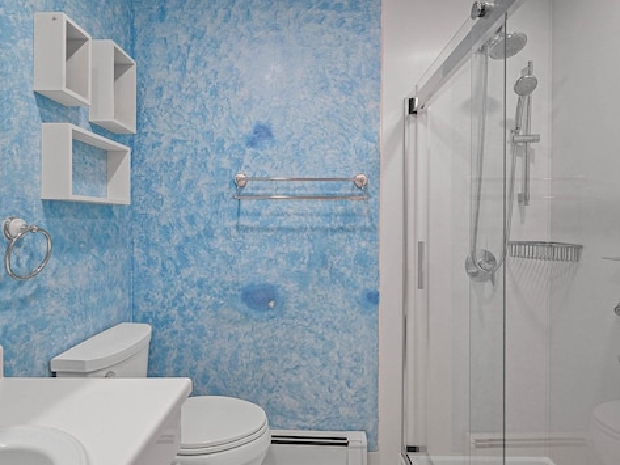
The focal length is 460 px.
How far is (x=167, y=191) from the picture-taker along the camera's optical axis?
2.18 meters

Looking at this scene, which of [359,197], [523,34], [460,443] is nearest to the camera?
[523,34]

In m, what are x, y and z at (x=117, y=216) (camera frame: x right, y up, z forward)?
(-0.85, 0.07, 2.03)

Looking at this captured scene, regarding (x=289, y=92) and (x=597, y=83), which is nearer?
(x=597, y=83)

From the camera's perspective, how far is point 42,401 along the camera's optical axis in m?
1.04

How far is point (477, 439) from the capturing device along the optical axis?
1322 mm

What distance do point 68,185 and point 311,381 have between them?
4.45ft

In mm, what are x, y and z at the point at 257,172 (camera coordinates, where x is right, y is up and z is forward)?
(-246, 284, 2164)

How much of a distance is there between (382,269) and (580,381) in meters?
1.21

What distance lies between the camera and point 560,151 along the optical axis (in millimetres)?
1002

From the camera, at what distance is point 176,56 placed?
2157mm

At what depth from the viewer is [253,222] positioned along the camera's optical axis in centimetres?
217

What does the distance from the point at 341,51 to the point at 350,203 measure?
0.71 metres

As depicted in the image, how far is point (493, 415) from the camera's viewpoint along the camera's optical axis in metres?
1.22

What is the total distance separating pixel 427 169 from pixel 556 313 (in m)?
0.90

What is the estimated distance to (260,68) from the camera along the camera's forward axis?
2149 millimetres

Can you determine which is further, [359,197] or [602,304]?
[359,197]

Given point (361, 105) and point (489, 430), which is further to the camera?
point (361, 105)

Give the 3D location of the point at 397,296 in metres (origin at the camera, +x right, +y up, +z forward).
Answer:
(0.41, -0.30, 2.19)

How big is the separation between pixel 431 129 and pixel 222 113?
3.17 ft

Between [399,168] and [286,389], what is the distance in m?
1.16

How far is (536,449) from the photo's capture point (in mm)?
1133

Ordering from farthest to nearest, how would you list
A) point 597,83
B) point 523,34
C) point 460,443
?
point 460,443
point 523,34
point 597,83
